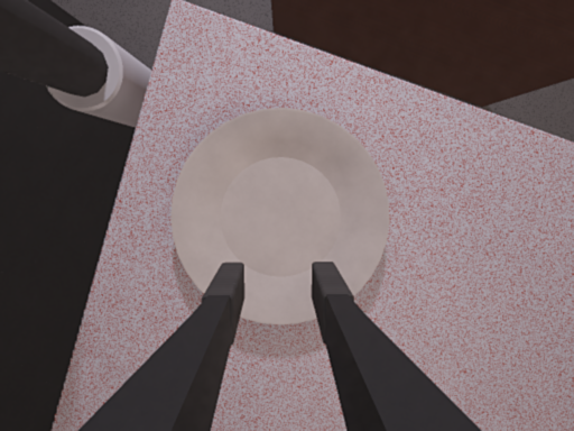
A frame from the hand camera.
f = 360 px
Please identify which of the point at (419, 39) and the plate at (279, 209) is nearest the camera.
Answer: the plate at (279, 209)
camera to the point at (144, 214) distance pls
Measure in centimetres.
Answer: 43.1cm
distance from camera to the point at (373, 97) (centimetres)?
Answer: 41.6cm
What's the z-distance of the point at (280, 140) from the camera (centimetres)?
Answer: 41.2cm
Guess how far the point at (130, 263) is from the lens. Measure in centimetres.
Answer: 43.8cm
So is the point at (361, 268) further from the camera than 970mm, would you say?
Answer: nope
